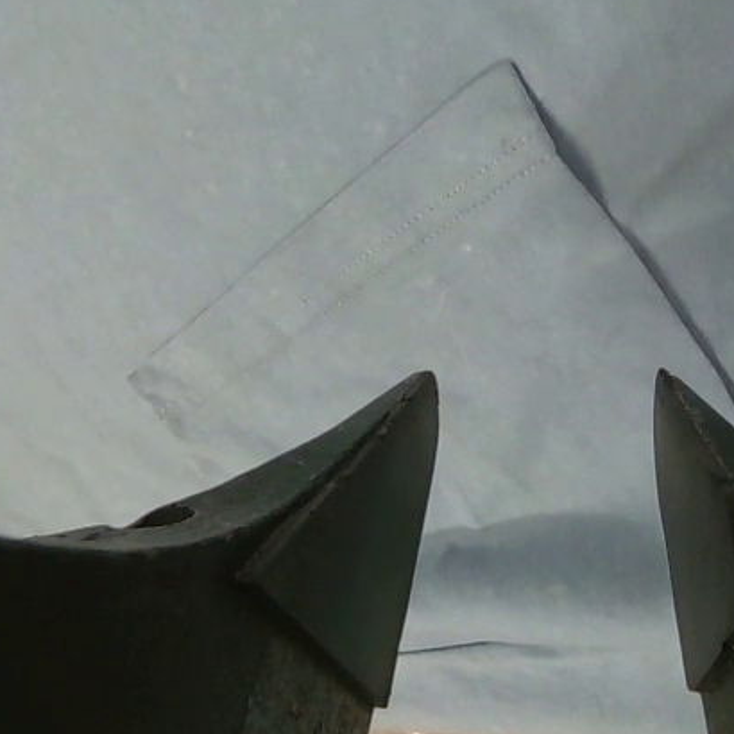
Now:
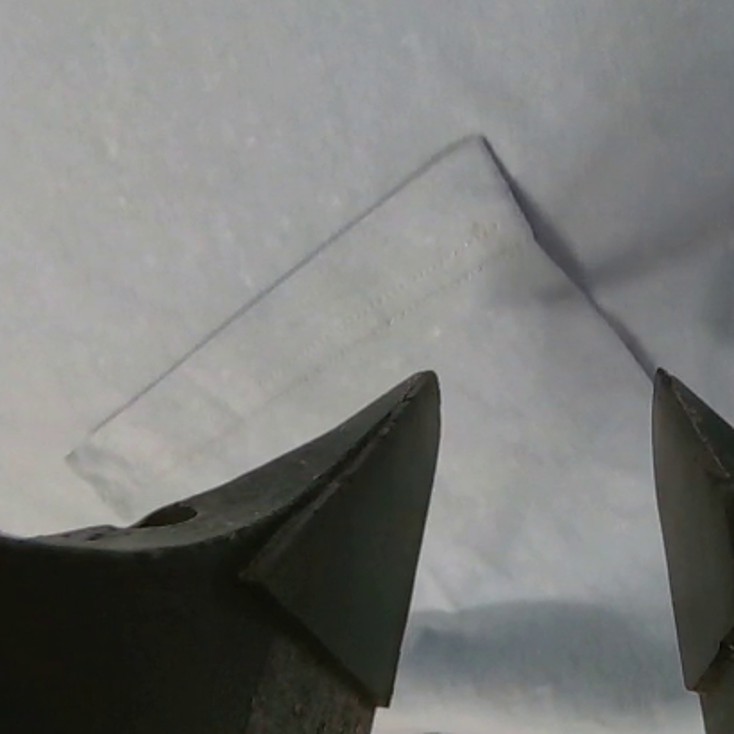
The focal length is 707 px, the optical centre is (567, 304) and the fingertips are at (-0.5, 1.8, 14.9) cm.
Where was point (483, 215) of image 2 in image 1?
[512, 133]
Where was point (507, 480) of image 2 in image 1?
[529, 391]
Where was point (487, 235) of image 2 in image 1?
[515, 151]
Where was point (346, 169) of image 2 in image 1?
[389, 96]
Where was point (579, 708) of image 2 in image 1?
[591, 604]
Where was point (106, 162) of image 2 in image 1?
[176, 96]
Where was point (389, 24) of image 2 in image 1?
out of view
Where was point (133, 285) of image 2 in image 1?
[195, 212]
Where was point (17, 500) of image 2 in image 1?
[81, 424]
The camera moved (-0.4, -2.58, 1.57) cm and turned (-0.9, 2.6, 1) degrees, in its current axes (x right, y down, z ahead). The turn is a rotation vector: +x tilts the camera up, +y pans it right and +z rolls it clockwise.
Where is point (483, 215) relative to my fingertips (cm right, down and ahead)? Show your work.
Same point in image 1: (512, 133)
Lens distortion: small
Corrected for the turn = (512, 133) rotated by (0.9, -2.6, -1) degrees = (476, 122)
Disparity in y = 122 - 215 = -93 px
Pixels from centre = 122 - 304 = -182 px
Depth = (focal length × move down - pixels from centre × move ahead) / disparity = (707 × (-2.58) - (-182) × 1.57) / (-93) = (-1824.06 - (-285.74)) / (-93) = -1538.32 / (-93) = 16.5 cm
Right of the camera = (x - centre x) × depth / focal length = (483 - 567) × 16.5 / 707 = -2.0 cm
Down from the camera = (y - centre y) × depth / focal length = (215 - 304) × 16.5 / 707 = -2.1 cm
From the fingertips = (right, down, depth) - fingertips = (-2.0, -2.1, 16.5) - (-0.5, 1.8, 14.9) = (-1.5, -3.9, 1.6) cm
Between the fingers? no
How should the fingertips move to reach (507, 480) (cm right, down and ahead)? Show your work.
Same point in image 1: (529, 391)
Lens distortion: small
Corrected for the turn = (529, 391) rotated by (0.9, -2.6, -1) degrees = (498, 381)
Disparity in y = 381 - 480 = -99 px
Pixels from centre = 381 - 304 = 77 px
Depth = (focal length × move down - pixels from centre × move ahead) / disparity = (707 × (-2.58) - 77 × 1.57) / (-99) = (-1824.06 - 120.89) / (-99) = -1944.95 / (-99) = 19.6 cm
Right of the camera = (x - centre x) × depth / focal length = (507 - 567) × 19.6 / 707 = -1.7 cm
Down from the camera = (y - centre y) × depth / focal length = (480 - 304) × 19.6 / 707 = 4.9 cm
From the fingertips = (right, down, depth) - fingertips = (-1.7, 4.9, 19.6) - (-0.5, 1.8, 14.9) = (-1.2, 3.1, 4.7) cm
Between the fingers? no
